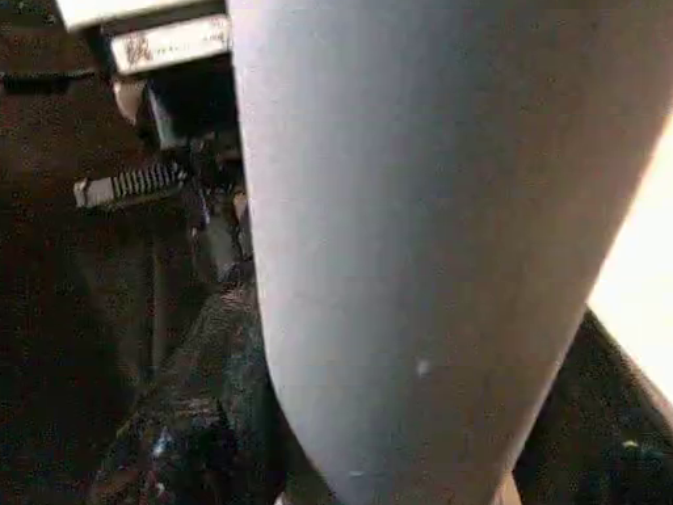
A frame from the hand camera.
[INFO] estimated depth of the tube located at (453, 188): 4.7 centimetres
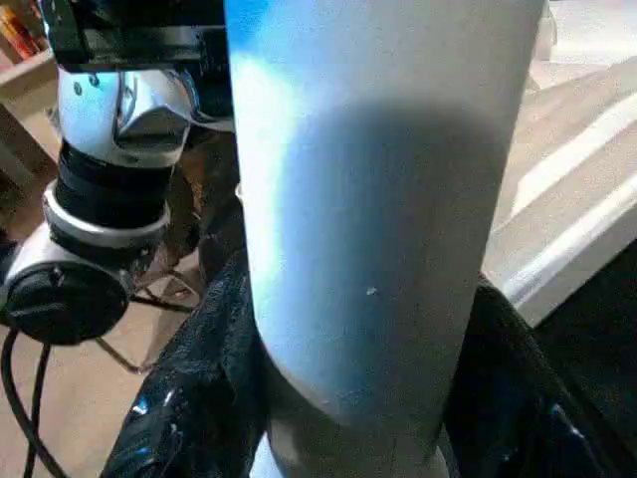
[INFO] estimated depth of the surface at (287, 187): 5.9 centimetres
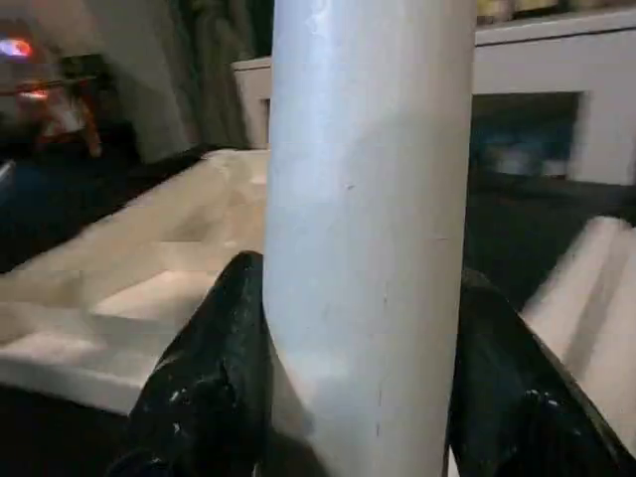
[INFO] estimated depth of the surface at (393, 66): 6.8 centimetres
